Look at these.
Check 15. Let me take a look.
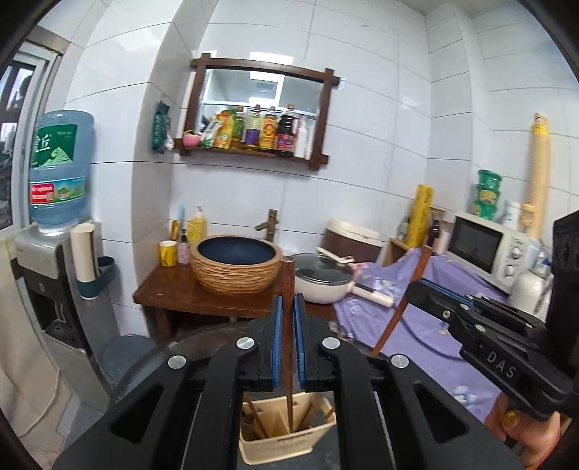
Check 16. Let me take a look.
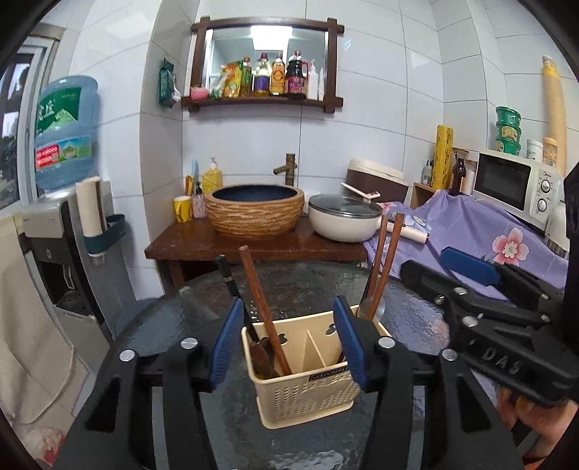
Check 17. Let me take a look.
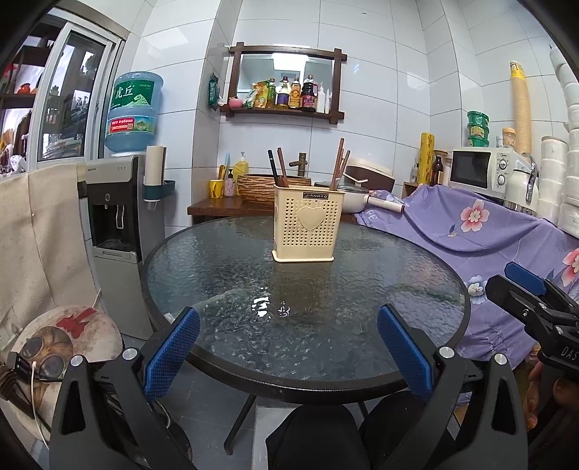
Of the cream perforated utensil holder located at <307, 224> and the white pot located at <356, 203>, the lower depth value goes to the cream perforated utensil holder.
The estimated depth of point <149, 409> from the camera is 4 cm.
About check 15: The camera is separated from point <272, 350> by 8 cm.
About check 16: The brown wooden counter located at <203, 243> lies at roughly 75 cm from the camera.
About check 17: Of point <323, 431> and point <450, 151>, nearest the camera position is point <323, 431>.
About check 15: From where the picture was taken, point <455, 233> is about 87 cm away.
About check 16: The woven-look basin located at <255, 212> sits 69 cm from the camera.
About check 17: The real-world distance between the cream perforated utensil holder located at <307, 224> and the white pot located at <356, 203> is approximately 63 cm.
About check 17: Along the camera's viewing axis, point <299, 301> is 34 cm out.
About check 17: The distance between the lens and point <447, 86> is 93 cm.
